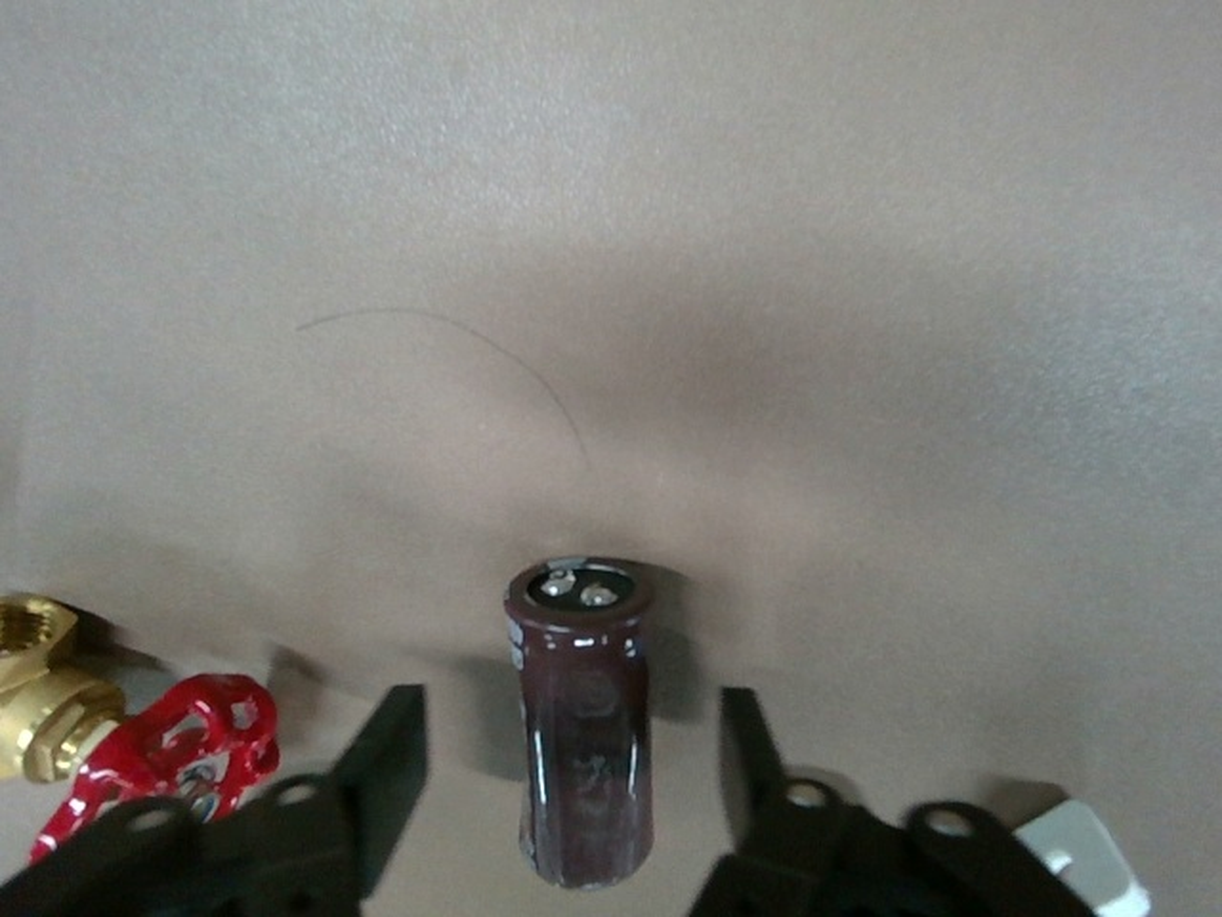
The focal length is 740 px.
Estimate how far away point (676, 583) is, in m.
0.16
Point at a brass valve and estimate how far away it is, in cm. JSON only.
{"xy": [48, 679], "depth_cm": 15.9}
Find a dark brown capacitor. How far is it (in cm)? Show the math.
Position in the image: (583, 747)
Opposite edges: (526, 723), (650, 723)
Apparent size = 650 − 526 = 124 px
True size ≈ 2.5 cm
Depth = focal length × true size / apparent size = 740 × 2.5 / 124 = 14.9 cm
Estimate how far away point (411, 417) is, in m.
0.15
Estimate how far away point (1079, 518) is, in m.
0.15
